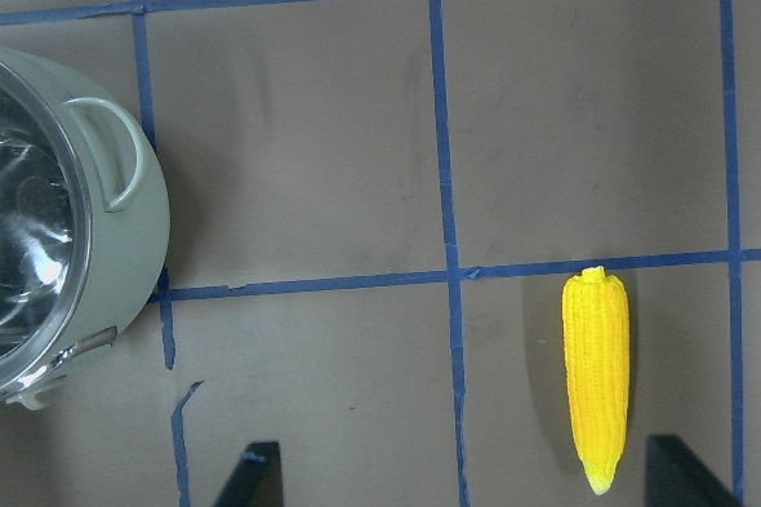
Sweeping your eyes left to right across the picture, which one do you see second, the lid or the corn?
a) the corn b) the lid
-> a
If a person has spotted the lid, is looking rightward in the picture the right advice for finding the corn?
a) no b) yes
-> b
If the photo were rotated 90 degrees clockwise, which would be further right: the corn or the lid?
a) the corn b) the lid
-> b
Cropping slivers off the image's upper edge, which object is lost sooner, the lid or the corn?
a) the corn b) the lid
-> b
